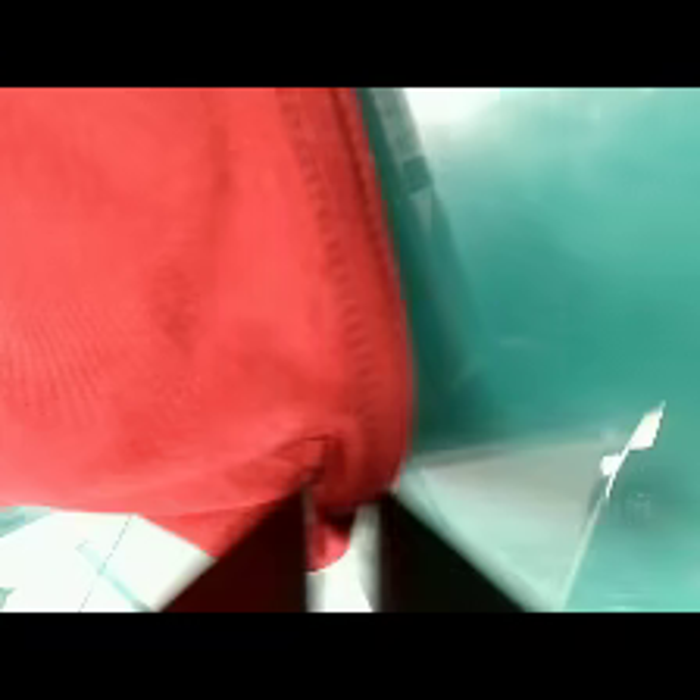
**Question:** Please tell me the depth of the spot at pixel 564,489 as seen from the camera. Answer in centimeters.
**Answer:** 14.8

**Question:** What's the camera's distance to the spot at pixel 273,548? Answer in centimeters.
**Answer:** 12.4

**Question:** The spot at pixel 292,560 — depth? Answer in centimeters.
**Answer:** 12.0

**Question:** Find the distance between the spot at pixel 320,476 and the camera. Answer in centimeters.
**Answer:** 15.6

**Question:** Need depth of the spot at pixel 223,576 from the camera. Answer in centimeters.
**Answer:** 11.3

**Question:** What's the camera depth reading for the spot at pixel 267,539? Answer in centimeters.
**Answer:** 12.8

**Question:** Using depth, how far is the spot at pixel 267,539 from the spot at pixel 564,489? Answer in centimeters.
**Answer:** 6.4

